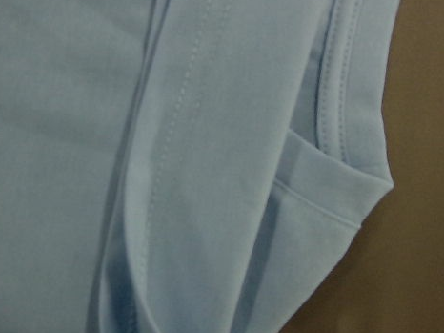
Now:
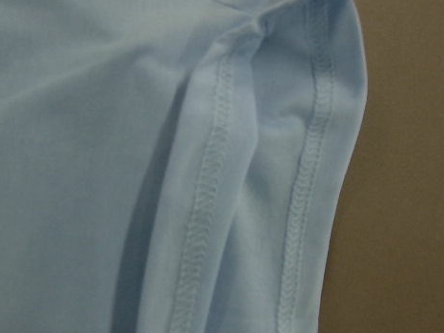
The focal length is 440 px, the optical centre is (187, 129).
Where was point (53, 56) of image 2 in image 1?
out of view
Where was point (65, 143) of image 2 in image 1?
out of view
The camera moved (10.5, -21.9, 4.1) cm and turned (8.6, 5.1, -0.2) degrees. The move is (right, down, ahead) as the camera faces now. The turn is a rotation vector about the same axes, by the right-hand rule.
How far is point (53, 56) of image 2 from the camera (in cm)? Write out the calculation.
In image 1: out of view, so can't triangulate
Depth ≈ 16.5 cm
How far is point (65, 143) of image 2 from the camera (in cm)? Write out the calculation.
In image 1: out of view, so can't triangulate
Depth ≈ 16.0 cm
